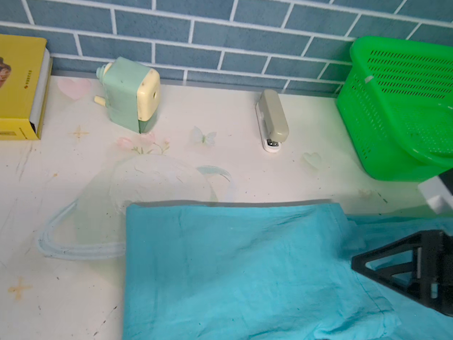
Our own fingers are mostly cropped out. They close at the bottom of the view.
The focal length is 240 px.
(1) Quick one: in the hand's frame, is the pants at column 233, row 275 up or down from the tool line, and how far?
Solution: Shift 4.7 in down.
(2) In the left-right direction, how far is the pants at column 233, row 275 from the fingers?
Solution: Approximately 1.7 in right.
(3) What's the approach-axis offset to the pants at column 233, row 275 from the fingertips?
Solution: 6.4 in along the approach axis.
